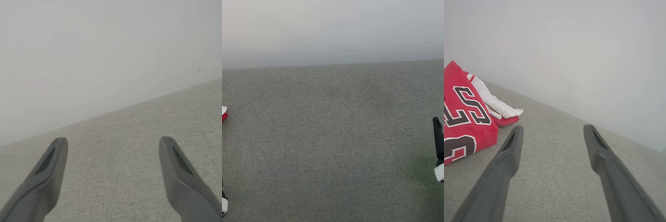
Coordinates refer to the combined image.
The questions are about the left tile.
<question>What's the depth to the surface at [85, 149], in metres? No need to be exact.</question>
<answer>Roughly 0.36 m.</answer>
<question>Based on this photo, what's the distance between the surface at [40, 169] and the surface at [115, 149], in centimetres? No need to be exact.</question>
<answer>Roughly 25 cm in a straight line.</answer>
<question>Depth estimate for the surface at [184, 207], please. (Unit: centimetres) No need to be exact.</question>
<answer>About 8 cm from the camera.</answer>
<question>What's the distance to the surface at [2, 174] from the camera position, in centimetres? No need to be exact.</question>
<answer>Depth: 40 cm.</answer>
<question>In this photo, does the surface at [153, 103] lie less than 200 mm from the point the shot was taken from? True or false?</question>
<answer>false</answer>
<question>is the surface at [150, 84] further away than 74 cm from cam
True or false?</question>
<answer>false</answer>
